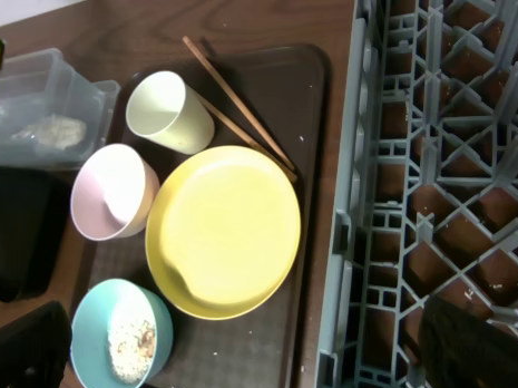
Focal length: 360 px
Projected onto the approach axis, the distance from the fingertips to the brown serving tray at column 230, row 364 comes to nineteen centimetres.
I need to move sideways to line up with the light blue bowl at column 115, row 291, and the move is fourteen centimetres left.
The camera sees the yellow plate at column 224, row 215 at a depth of forty centimetres.
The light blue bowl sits forty centimetres from the camera.
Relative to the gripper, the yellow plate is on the left.
